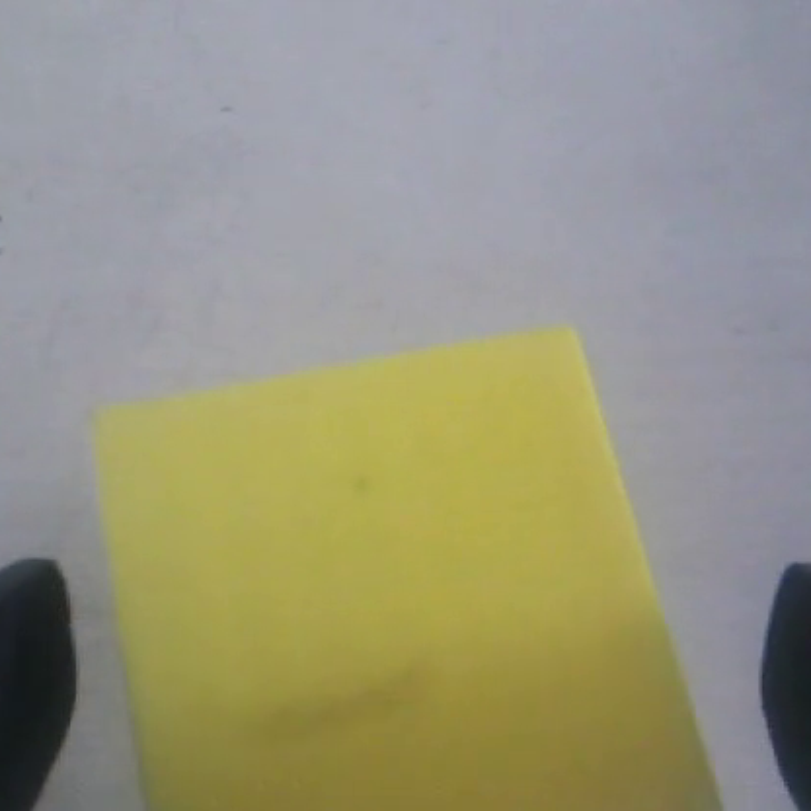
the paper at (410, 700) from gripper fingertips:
0.018 m
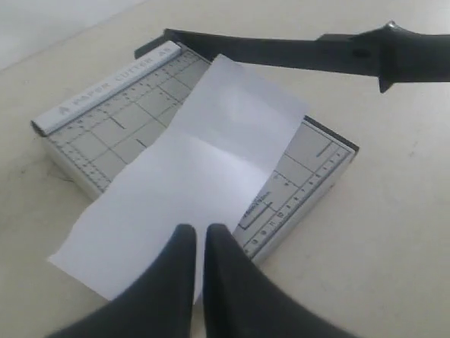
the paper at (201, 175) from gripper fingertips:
0.178 m
